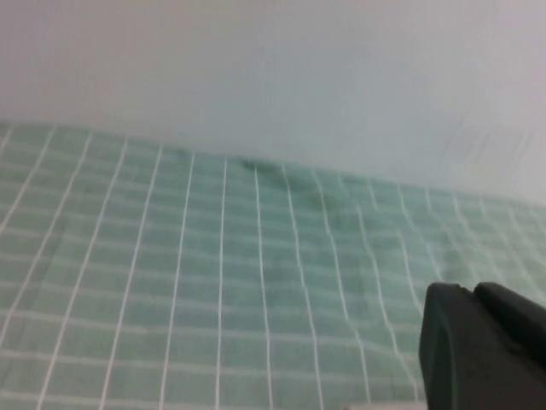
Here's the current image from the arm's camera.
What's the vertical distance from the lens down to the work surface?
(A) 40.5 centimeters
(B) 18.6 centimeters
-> (A)
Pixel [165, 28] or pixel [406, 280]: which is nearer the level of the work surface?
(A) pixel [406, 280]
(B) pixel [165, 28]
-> (A)
